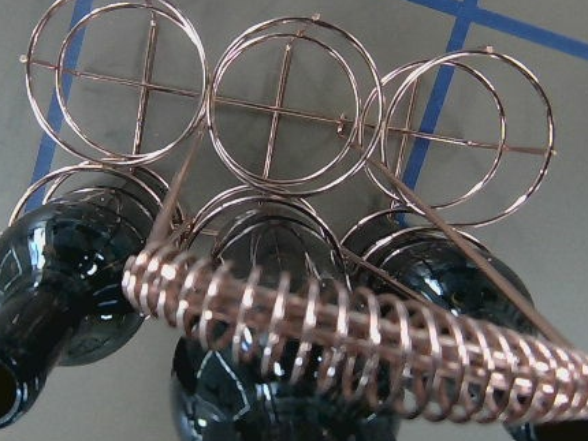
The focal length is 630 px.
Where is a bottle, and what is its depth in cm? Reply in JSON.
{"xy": [59, 307], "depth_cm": 22.0}
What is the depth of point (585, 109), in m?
0.425
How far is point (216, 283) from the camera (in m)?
0.116
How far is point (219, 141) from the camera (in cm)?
41.7
